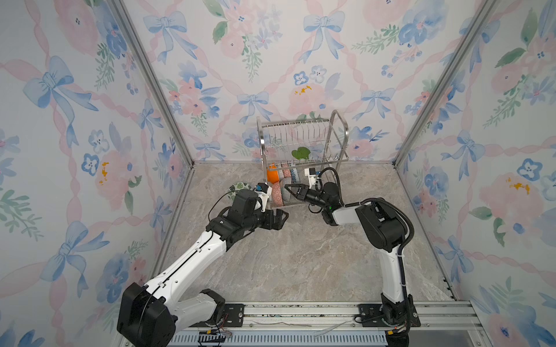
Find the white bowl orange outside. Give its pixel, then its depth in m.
(273, 177), 1.009 m
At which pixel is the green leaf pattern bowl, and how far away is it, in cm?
(233, 188), 106.0 cm
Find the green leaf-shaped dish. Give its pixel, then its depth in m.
(302, 152), 0.882 m
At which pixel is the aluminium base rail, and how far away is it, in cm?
(443, 317), 76.9 cm
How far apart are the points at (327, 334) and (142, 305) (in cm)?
57.8
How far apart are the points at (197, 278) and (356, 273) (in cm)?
64.3
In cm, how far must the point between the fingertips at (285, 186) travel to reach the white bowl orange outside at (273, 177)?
10.5
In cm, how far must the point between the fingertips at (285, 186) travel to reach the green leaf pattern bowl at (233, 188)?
28.6
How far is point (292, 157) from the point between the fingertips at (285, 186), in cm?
13.1
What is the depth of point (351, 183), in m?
1.143
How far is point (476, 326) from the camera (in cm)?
74.2
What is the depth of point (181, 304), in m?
0.536
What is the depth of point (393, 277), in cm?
61.7
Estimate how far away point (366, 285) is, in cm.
82.3
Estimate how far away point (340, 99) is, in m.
0.986
